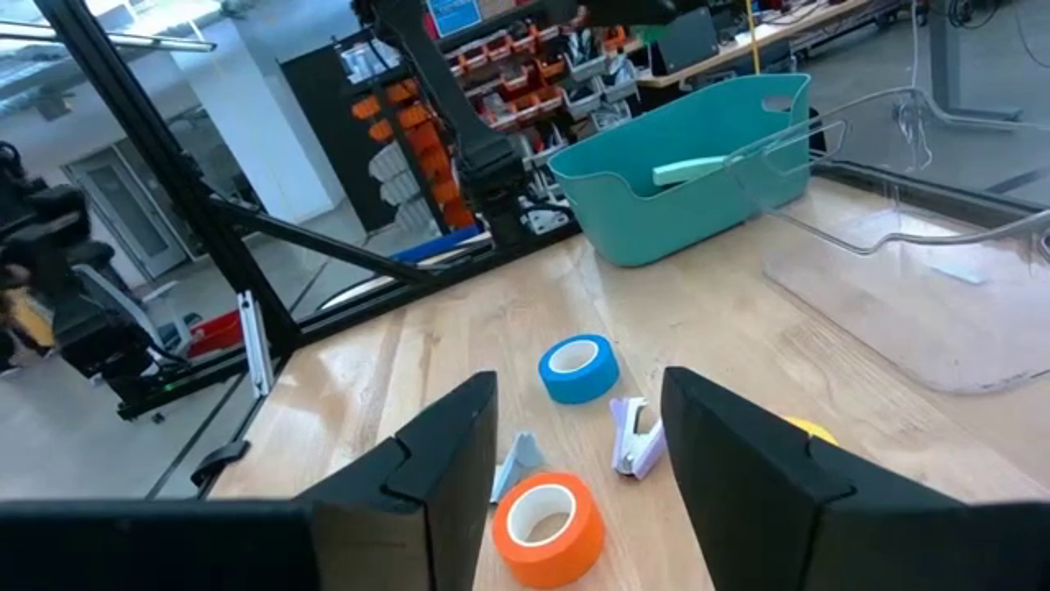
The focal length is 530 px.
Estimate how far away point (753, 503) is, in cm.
7.1
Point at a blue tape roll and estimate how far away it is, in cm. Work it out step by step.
Pixel: (578, 363)
Opposite edges: (547, 386), (613, 353)
Size in the image = √((613 - 547)² + (386 - 353)²) = 74 px
Physical size ≈ 5.9 cm
Distance from the camera = focal length · physical size / size in the image = 530 · 5.9 / 74 = 42.3 cm
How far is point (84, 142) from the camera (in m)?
4.598
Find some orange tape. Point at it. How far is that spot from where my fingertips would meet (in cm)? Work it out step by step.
Where the fingertips would meet: at (580, 390), depth ≈ 10.9 cm
Orange tape: at (552, 560), depth ≈ 28.1 cm
Ahead = object depth - fingertip depth = 28.1 - 10.9 = 17.2 cm
Right of the fingertips ≈ 0.2 cm
Down from the fingertips ≈ 12.0 cm
Straight-line distance = √(ahead² + right² + down²) = √(17.2² + 0.2² + 12.0²) = 21.0 cm
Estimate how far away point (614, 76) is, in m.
2.317
